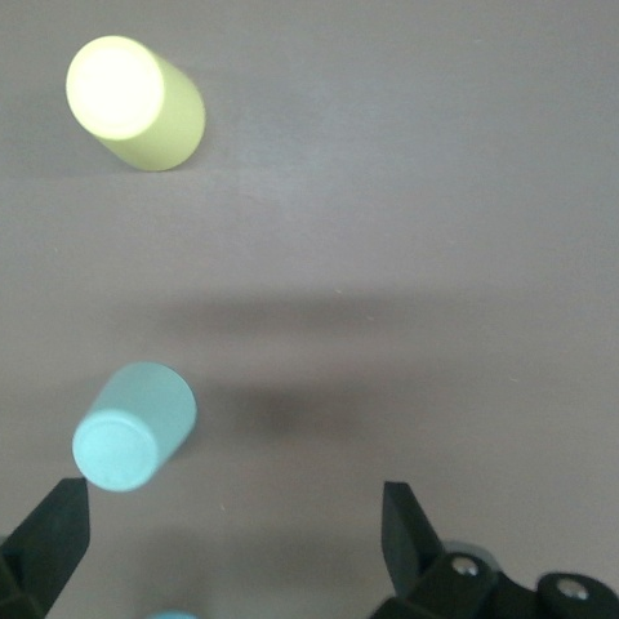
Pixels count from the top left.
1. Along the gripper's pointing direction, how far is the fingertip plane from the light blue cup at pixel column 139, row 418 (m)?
Roughly 0.146m.
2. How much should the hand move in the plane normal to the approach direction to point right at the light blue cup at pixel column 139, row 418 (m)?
It's 0.071m left and 0.024m down in the gripper's frame.
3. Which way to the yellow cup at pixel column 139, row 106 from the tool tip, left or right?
Left, no doubt.
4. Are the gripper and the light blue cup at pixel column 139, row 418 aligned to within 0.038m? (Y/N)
N
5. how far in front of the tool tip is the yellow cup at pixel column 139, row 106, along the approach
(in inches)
I'd say 5.4in.
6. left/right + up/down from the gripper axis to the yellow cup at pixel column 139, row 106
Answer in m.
The alignment correction needed for the yellow cup at pixel column 139, row 106 in gripper coordinates is 0.064m left and 0.161m up.
